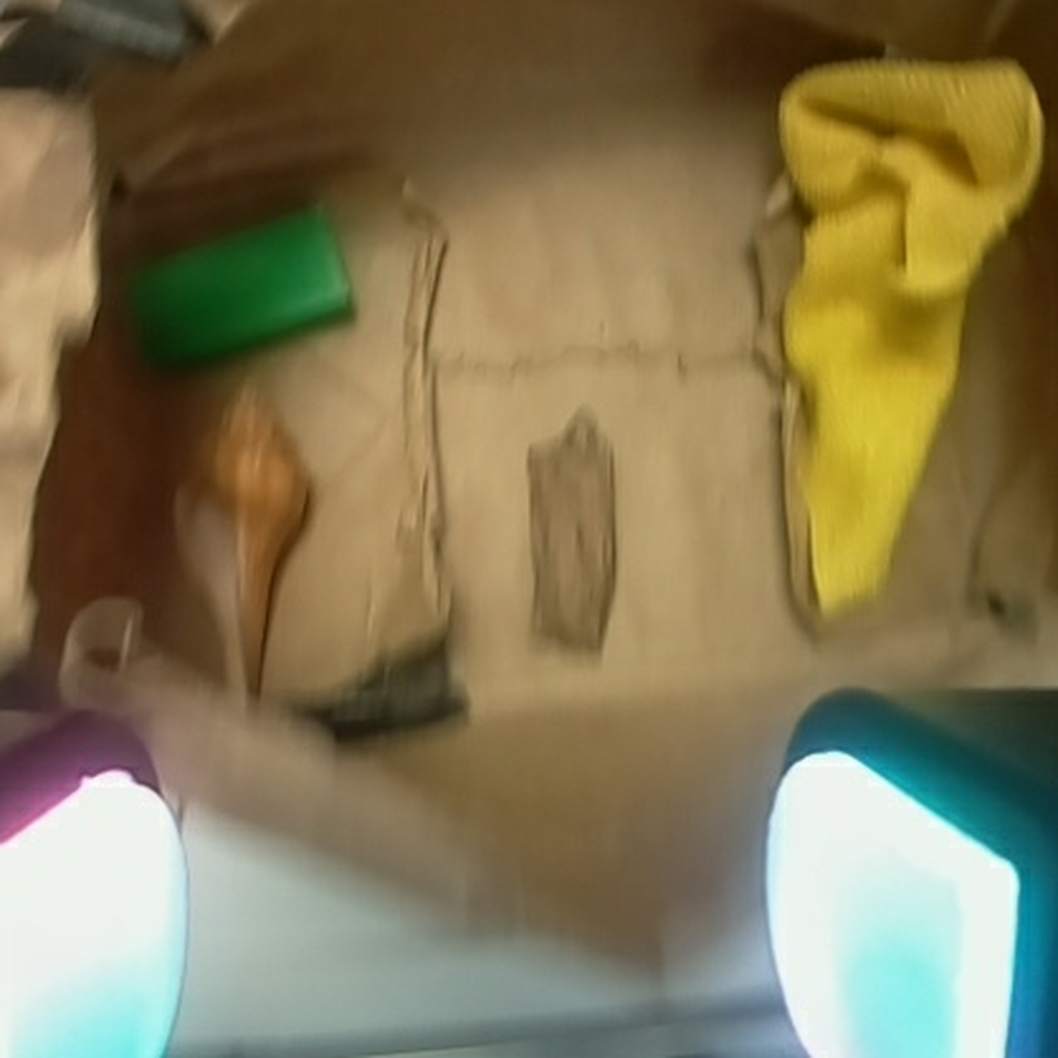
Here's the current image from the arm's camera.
Which is it in the photo: is the green rectangular block at (244, 287) up or down from the glossy orange-tan spiral shell?
up

Please say which way the green rectangular block at (244, 287) must be moved horizontally for it to be centred in this photo.
right

Would the robot find the green rectangular block at (244, 287) narrow enough for its fingers, which open to 8 cm?
yes

